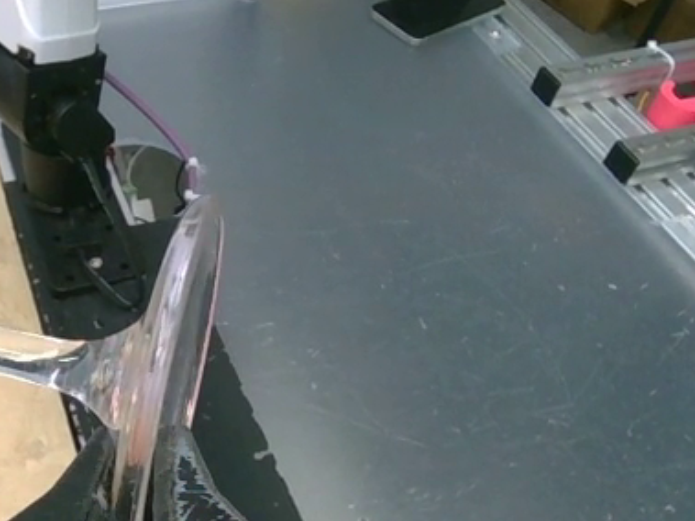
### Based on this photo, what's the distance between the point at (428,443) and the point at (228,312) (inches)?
6.3

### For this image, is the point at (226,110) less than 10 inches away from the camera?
nope

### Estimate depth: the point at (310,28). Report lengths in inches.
32.3

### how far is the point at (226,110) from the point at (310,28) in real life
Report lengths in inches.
6.6

